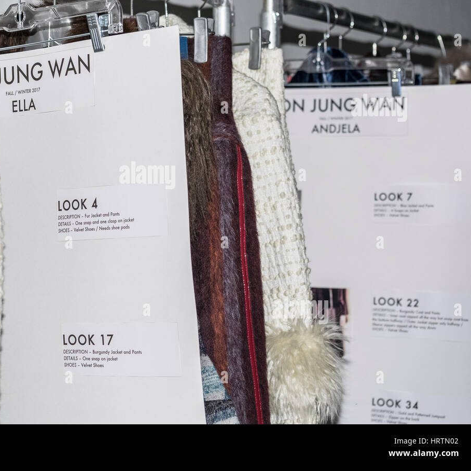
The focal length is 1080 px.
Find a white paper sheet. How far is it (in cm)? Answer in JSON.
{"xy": [107, 261], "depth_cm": 133.5}
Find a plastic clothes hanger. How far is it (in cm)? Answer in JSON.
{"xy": [59, 17], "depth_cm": 137.1}
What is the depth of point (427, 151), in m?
1.823
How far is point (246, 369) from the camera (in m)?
1.353
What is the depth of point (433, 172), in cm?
182.2
